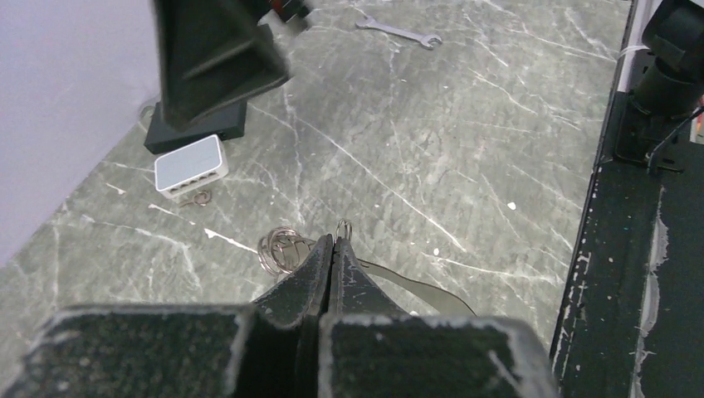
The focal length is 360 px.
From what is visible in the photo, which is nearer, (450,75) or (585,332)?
(585,332)

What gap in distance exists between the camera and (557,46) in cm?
54.0

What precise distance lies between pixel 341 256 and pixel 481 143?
410mm

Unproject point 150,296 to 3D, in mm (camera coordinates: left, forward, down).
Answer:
(255, 452, 121)

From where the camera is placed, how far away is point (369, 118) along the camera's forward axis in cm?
53.5

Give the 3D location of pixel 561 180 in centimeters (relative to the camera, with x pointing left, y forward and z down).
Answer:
(-25.2, 42.6, -2.5)

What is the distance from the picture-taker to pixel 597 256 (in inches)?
14.68

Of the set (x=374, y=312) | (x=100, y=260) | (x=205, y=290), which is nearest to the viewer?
(x=374, y=312)

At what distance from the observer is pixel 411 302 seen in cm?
38.8

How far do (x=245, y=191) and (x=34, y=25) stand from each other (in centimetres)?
36.5

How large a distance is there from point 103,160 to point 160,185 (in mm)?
174

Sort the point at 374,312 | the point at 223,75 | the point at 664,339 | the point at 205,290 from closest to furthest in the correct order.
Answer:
the point at 374,312 < the point at 223,75 < the point at 664,339 < the point at 205,290

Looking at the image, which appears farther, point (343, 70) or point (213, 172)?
point (343, 70)

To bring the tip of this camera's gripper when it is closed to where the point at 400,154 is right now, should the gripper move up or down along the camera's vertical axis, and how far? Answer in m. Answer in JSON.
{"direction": "up", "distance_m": 0.081}

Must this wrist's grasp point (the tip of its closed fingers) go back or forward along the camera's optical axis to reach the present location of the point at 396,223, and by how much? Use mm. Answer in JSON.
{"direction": "forward", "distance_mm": 289}

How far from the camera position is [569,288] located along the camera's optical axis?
364 millimetres

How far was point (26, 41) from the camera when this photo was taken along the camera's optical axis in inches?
19.06

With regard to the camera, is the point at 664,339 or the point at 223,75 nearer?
the point at 223,75

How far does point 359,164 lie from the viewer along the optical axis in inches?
19.48

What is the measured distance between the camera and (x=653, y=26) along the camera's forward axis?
36.9 cm

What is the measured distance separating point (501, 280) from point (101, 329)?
40.0cm

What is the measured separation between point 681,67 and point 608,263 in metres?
0.212

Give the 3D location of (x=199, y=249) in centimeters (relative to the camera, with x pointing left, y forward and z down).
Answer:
(20.1, 47.5, 6.4)

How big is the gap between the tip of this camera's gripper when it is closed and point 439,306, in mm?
268

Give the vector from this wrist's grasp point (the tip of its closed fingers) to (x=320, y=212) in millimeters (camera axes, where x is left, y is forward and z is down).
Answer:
(34, 319, -3)

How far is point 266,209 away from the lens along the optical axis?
19.15 inches

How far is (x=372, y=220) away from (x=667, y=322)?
1.002 ft
